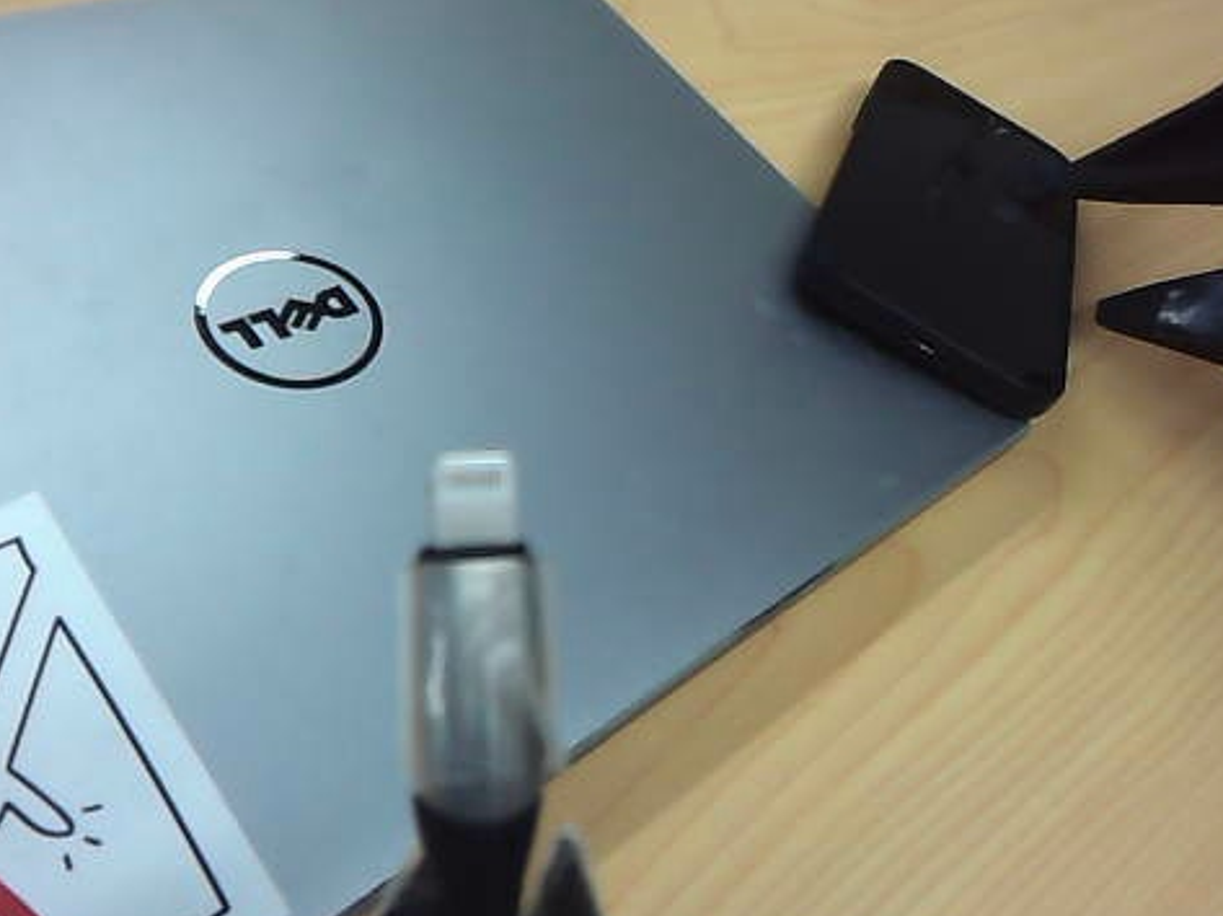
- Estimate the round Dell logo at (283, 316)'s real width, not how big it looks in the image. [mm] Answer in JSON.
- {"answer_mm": 40}
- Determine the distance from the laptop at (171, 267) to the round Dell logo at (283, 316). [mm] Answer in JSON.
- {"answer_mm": 26}
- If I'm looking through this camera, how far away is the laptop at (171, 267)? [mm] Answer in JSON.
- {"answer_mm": 260}
